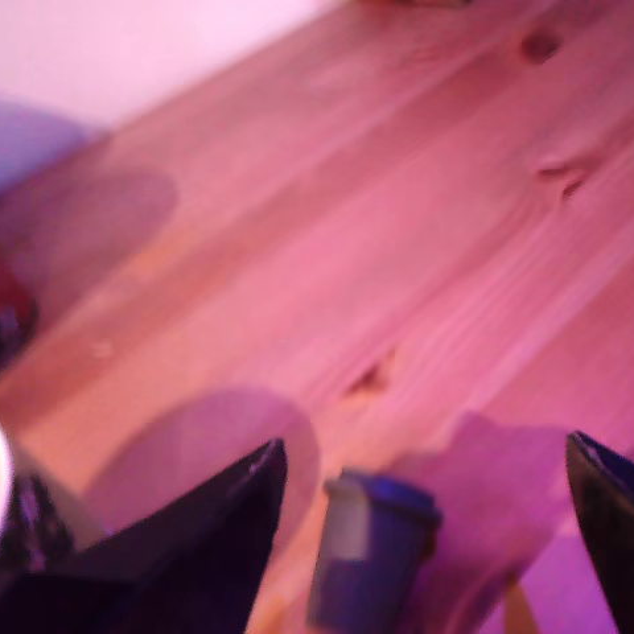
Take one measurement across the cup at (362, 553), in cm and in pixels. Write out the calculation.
Real size ≈ 2.8 cm
Endpoints: (320, 547), (422, 562)
Apparent size = √((422 - 320)² + (562 - 547)²) = 103 px
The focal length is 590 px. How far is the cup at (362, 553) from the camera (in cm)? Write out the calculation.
Depth = focal length · real size / apparent size = 590 · 2.8 / 103 = 16.0 cm
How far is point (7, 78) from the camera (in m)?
0.384
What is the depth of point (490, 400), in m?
0.213
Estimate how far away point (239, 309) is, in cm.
27.4
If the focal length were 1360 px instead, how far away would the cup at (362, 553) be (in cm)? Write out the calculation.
Depth = focal length · real size / apparent size = 1360 · 2.8 / 103 = 37.0 cm
